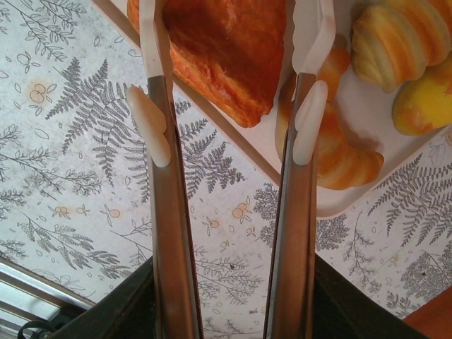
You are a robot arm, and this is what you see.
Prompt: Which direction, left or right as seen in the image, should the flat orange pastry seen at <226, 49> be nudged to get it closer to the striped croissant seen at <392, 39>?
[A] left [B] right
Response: B

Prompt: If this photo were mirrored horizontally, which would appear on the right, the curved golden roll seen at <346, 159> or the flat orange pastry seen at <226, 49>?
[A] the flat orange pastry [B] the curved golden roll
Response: A

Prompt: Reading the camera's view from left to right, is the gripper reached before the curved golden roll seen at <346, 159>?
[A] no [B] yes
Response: B

